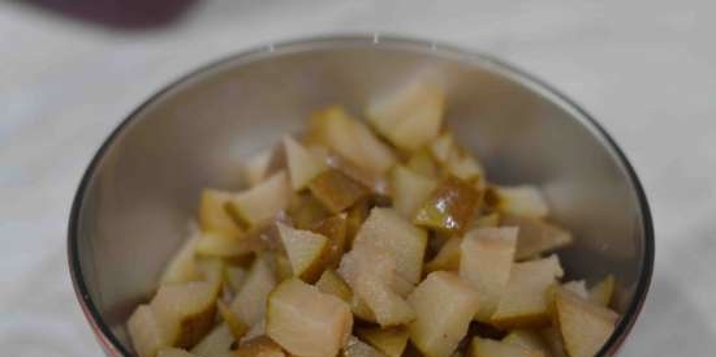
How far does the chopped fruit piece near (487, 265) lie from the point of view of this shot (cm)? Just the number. 29.0
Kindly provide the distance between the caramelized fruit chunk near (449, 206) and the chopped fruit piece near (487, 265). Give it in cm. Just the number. 1.8
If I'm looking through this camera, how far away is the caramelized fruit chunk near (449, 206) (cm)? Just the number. 30.0
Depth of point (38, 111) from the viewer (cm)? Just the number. 37.7
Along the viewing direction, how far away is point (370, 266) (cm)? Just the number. 28.7
